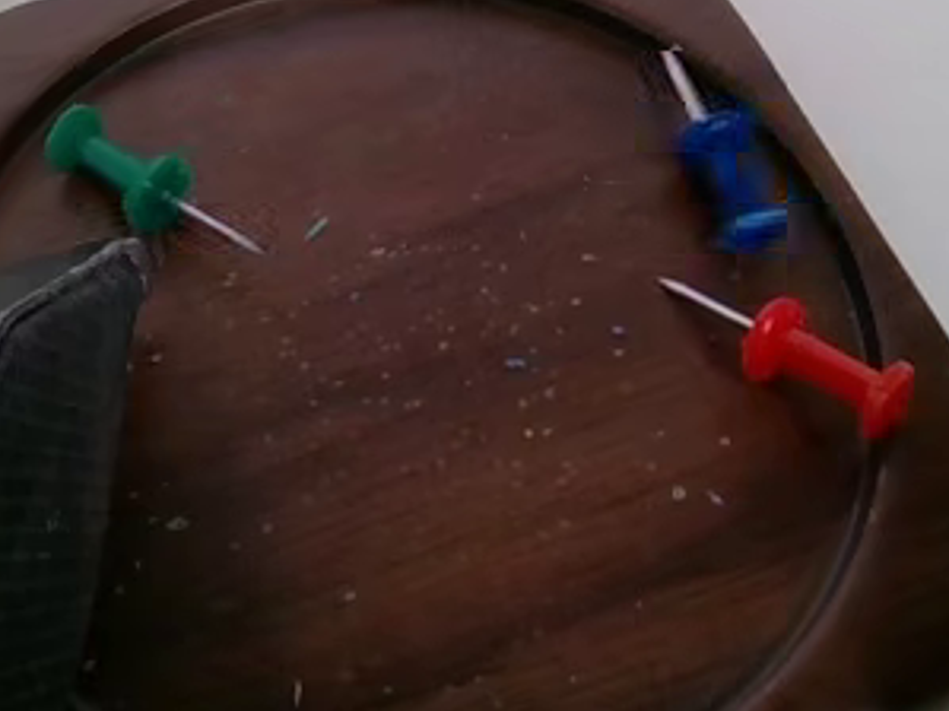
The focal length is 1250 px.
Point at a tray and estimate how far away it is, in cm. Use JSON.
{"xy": [490, 591], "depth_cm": 10.3}
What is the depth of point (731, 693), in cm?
9.8
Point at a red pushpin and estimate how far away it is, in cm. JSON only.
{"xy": [779, 344], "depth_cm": 11.4}
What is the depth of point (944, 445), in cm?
11.1
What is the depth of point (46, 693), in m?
0.081
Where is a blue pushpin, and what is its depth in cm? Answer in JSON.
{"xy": [715, 141], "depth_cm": 12.8}
